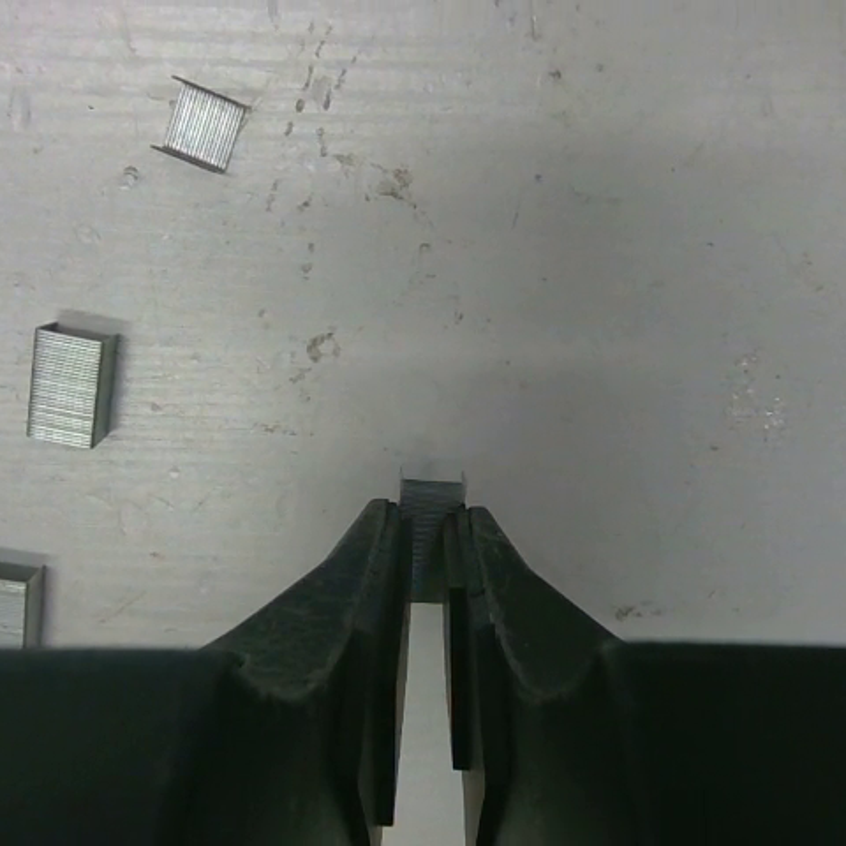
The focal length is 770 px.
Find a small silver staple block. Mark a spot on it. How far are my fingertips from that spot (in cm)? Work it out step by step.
Where the fingertips would meet: at (426, 515), depth ≈ 14.9 cm
Small silver staple block: at (71, 392), depth ≈ 14.2 cm
Forward = object depth - fingertip depth = 14.2 - 14.9 = -0.7 cm
Right of the fingertips ≈ -6.6 cm
Down from the fingertips ≈ -2.4 cm
Distance = sqrt(forward^2 + right^2 + down^2) = sqrt((-0.7)^2 + (-6.6)^2 + (-2.4)^2) = 7.1 cm
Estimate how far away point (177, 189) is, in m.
0.139
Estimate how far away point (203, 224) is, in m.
0.141
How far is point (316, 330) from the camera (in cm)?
14.9
